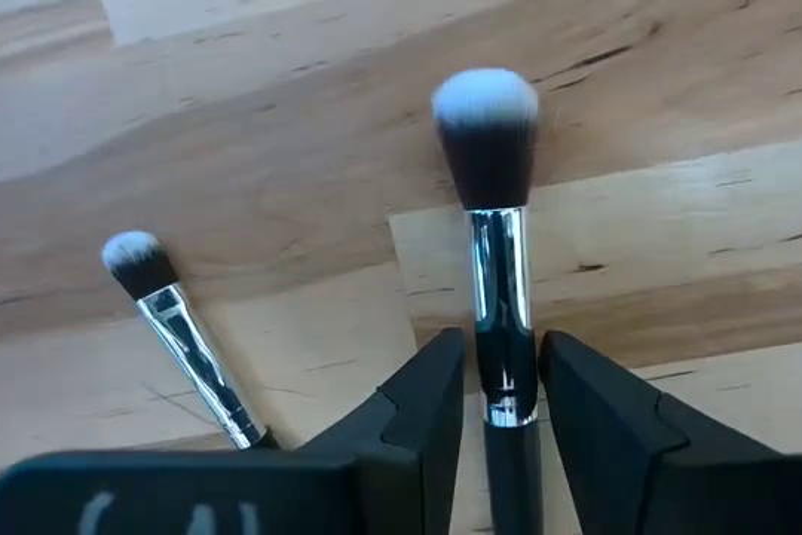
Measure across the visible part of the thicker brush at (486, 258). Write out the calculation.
Actual span ≈ 8.2 cm
Edges: (484, 69), (489, 483)
Span in pixels = √((489 - 484)² + (483 - 69)²) = 414 px
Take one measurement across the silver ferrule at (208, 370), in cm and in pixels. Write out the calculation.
Actual span ≈ 3.9 cm
Edges: (156, 293), (256, 440)
Span in pixels = √((256 - 156)² + (440 - 293)²) = 178 px
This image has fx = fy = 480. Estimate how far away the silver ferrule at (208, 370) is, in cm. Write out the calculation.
Depth = focal length × actual span / span in pixels = 480 × 3.9 / 178 = 10.5 cm
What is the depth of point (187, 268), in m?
0.10
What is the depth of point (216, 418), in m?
0.11
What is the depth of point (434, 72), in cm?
8.7
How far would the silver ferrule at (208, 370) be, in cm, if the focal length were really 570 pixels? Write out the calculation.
Depth = focal length × actual span / span in pixels = 570 × 3.9 / 178 = 12.5 cm
